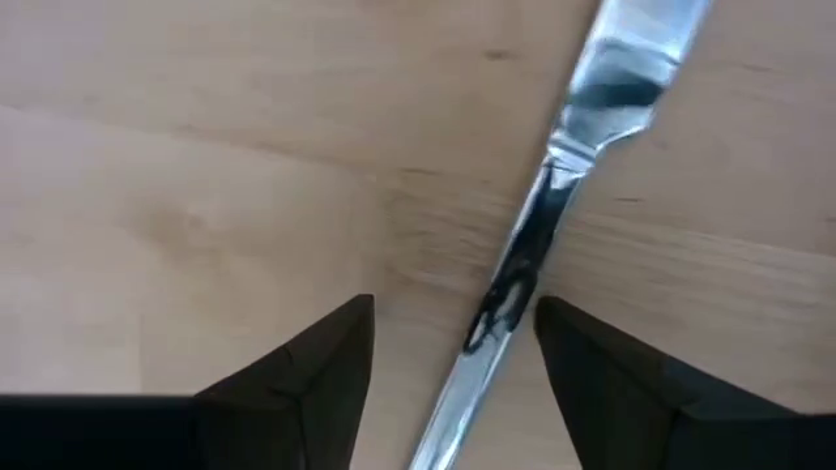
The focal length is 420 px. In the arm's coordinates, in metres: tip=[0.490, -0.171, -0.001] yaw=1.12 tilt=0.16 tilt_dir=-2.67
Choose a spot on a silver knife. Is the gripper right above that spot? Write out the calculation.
Silver knife: at (524, 266)
Spot straight below the gripper: (459, 308)
Gap right in the picture ≈ 0.016 m
Gap up in the picture ≈ 0.012 m
Picture right, in the arm's axes = (cos(yaw), sin(yaw)) = (cos(1.12), sin(1.12)) = (0.436, 0.900)
Picture up, in the arm's axes = (-sin(yaw), cos(yaw)) = (-0.900, 0.436)
Move = gap right × picture right + gap up × picture up = 0.016 × (0.436, 0.900) + 0.012 × (-0.900, 0.436) = (-0.004, 0.020) m
Target = tip + move = (0.490, -0.171) + (-0.004, 0.020) = (0.486, -0.151) m
Length of the move = √((-0.004)² + 0.020²) = 0.02040 m
Lined up (within 0.02 m)? 0.02040 ≥ 0.02, so no
